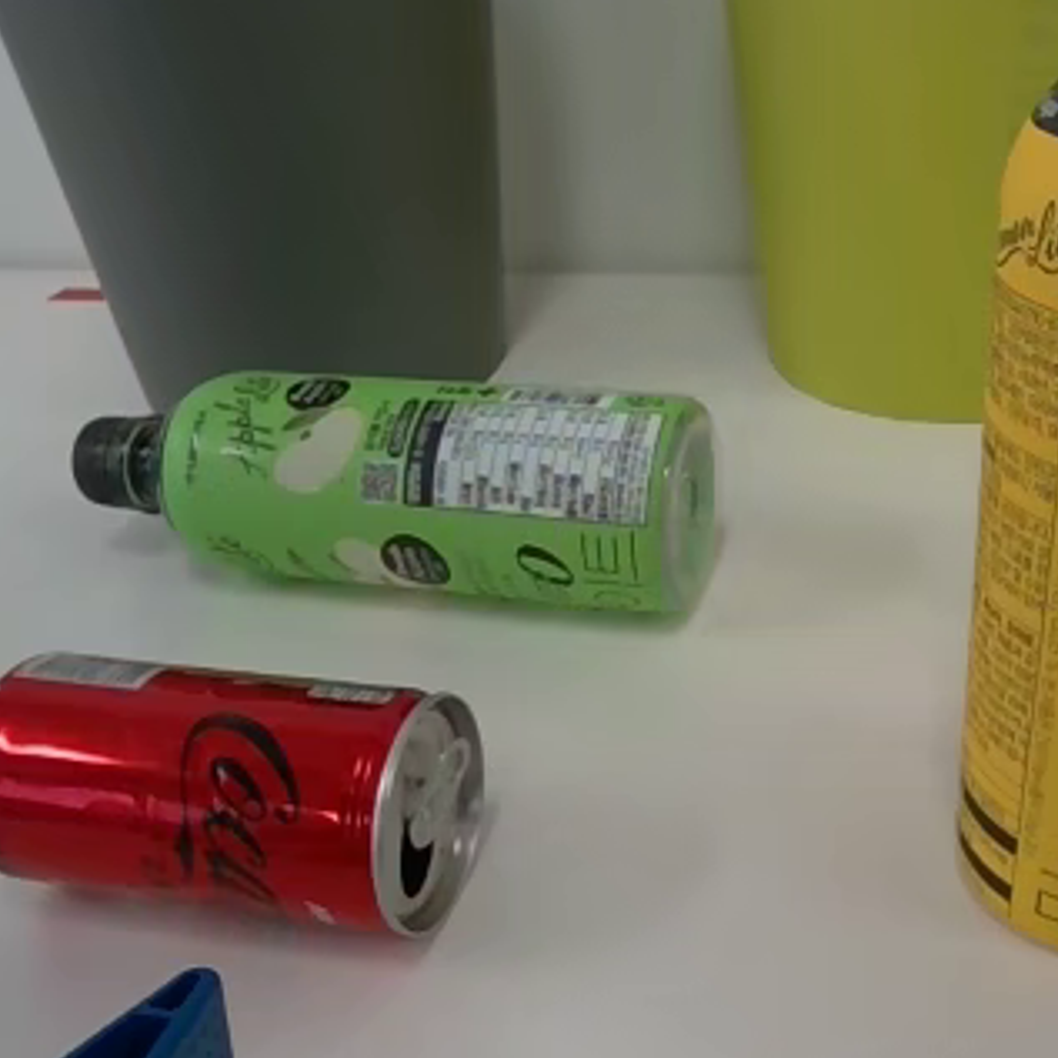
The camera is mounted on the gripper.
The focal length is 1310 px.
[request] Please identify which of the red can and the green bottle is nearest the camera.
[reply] The red can.
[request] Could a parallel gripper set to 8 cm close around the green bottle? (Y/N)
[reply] Y.
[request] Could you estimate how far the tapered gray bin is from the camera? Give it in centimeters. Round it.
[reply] 42 cm.
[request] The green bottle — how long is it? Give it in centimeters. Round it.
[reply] 21 cm.
